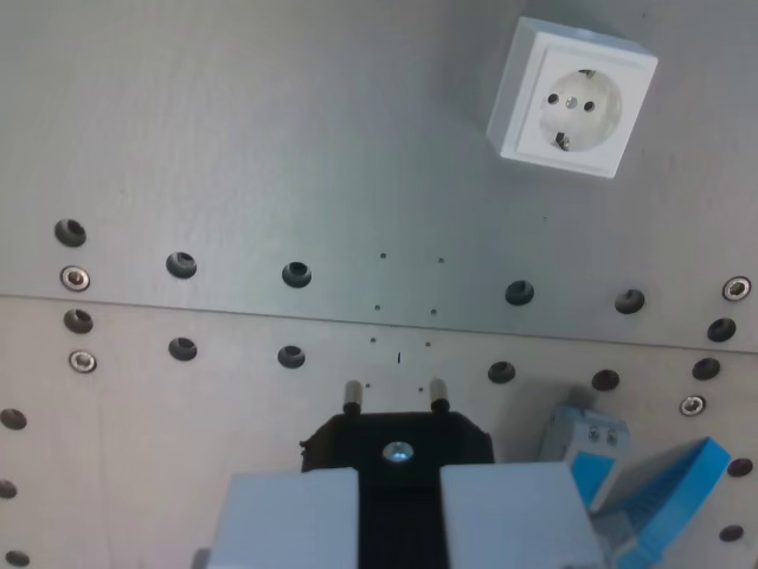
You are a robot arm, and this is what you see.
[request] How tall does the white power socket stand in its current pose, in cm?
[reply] In this pose, the height of the white power socket is 5.2 centimetres.
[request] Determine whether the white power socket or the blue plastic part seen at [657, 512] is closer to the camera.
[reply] Out of the white power socket and the blue plastic part seen at [657, 512], closest to the camera is the white power socket.
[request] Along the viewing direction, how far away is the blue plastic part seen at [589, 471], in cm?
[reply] Looking through the camera, the blue plastic part seen at [589, 471] is about 46.7 centimetres away.
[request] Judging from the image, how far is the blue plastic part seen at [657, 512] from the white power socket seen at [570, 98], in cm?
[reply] The distance separating the blue plastic part seen at [657, 512] and the white power socket seen at [570, 98] is roughly 30.3 centimetres.
